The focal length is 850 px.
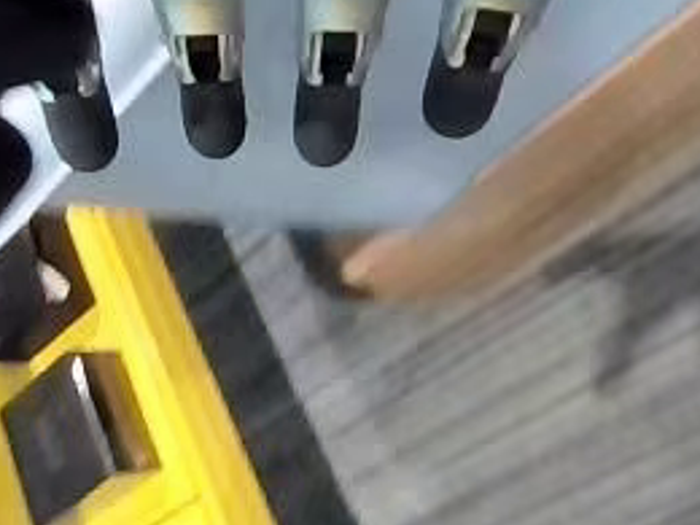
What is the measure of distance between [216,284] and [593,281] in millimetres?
348

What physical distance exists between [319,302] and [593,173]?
268mm

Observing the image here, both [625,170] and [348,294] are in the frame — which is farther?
[348,294]

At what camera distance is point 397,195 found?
0.501m

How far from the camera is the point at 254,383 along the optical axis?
2.658 ft

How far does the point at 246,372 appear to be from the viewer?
2.669 feet

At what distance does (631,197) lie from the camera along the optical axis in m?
0.656

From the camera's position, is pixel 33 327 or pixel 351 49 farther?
pixel 33 327

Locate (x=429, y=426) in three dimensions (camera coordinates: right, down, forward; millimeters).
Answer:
(63, 135, 723)

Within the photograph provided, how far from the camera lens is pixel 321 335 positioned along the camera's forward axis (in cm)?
77.6

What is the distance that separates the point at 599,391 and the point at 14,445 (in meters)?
0.432

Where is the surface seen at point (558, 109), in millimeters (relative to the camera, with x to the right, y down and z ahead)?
(111, -84, 497)

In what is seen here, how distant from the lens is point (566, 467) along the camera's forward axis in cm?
67.1

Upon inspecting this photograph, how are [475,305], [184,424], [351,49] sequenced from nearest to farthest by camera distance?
[351,49] → [184,424] → [475,305]

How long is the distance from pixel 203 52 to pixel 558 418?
0.561m

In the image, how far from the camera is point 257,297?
810 mm

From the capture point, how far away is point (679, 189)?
2.102ft

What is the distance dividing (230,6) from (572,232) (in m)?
0.549

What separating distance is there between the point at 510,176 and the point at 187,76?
1.324ft

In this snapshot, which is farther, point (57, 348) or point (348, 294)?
point (348, 294)

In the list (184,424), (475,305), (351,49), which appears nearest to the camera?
(351,49)

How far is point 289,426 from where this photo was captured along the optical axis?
31.11 inches

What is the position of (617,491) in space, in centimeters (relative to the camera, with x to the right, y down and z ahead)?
(18.6, 16.4, 65.2)
